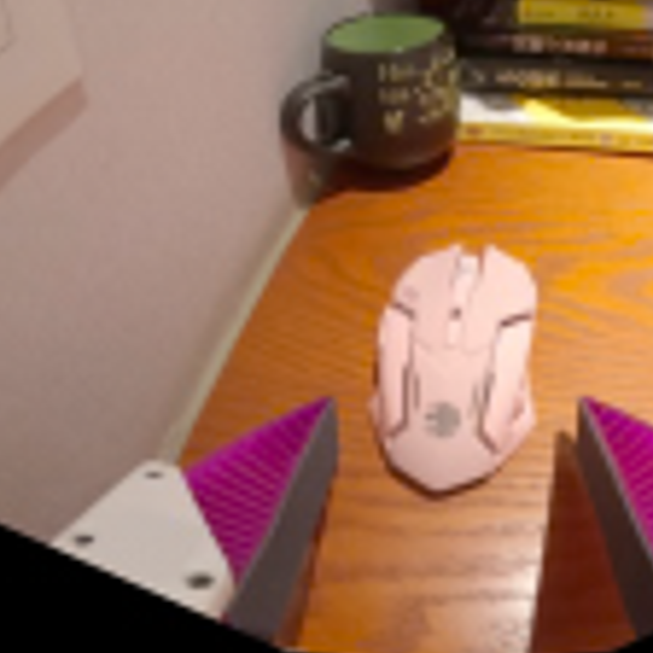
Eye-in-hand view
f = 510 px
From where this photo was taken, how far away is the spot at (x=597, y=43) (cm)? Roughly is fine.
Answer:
29cm
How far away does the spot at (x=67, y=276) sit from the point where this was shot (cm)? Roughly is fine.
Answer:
17cm
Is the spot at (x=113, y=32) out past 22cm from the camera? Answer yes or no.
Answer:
no
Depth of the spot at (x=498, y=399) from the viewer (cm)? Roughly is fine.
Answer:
19cm
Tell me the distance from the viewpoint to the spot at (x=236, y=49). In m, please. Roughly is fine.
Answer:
0.23m
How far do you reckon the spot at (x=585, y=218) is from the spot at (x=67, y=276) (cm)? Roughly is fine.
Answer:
28cm
